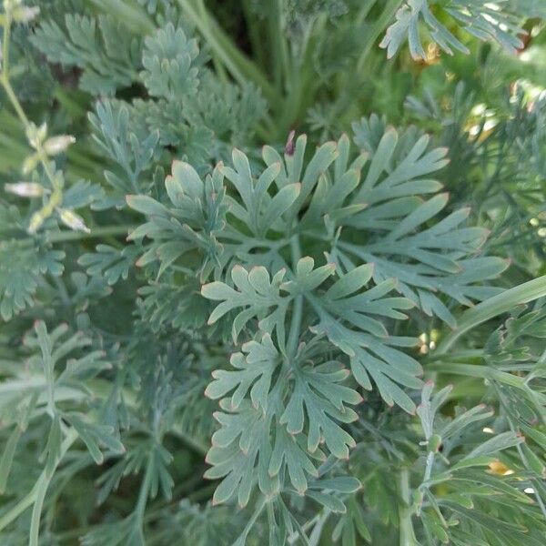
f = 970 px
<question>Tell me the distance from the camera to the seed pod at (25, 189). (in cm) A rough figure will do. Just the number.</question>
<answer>21</answer>
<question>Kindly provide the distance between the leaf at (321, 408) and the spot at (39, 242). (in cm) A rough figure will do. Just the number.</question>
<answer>10</answer>
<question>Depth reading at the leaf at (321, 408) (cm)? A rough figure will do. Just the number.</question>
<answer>25</answer>
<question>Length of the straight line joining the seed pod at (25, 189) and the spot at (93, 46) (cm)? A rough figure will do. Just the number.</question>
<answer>10</answer>
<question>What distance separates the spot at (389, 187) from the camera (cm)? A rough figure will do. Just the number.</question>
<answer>27</answer>
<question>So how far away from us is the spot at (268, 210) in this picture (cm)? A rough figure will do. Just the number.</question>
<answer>26</answer>
